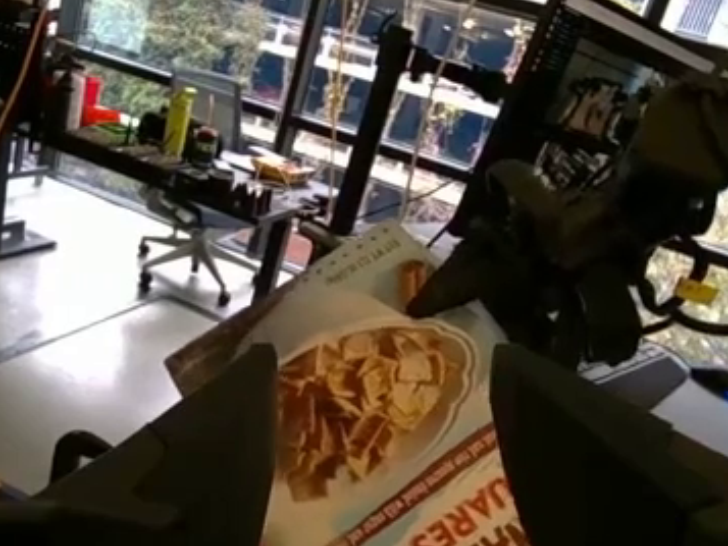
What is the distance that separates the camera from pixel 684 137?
39.7cm

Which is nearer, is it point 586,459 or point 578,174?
point 586,459

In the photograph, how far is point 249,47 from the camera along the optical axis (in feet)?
10.999

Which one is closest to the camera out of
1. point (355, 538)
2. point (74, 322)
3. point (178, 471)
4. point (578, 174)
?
point (178, 471)

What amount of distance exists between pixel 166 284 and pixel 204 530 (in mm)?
3127

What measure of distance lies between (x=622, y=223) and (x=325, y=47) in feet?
10.021

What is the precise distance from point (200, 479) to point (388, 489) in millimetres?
339

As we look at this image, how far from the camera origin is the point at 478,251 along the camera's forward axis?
44.3 cm

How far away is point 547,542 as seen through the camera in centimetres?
8.9

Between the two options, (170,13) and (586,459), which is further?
(170,13)

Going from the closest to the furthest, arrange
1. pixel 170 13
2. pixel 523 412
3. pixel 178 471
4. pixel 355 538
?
1. pixel 178 471
2. pixel 523 412
3. pixel 355 538
4. pixel 170 13

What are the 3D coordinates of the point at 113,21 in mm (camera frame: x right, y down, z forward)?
(-1392, -1394, 3519)

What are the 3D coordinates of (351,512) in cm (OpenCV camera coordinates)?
(-0.8, 13.6, 37.9)

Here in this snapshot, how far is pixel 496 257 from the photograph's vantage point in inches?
17.43

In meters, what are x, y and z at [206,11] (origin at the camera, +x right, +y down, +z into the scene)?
(-0.826, -1.371, 3.362)

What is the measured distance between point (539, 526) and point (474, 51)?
333.5 centimetres

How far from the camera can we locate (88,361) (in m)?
2.294

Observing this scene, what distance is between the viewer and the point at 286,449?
1.276ft

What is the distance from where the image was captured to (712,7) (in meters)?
2.877

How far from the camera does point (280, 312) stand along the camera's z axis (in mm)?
433

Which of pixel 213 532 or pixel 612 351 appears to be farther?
pixel 612 351

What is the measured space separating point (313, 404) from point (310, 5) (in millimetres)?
3154

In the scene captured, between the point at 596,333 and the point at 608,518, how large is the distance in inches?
15.01
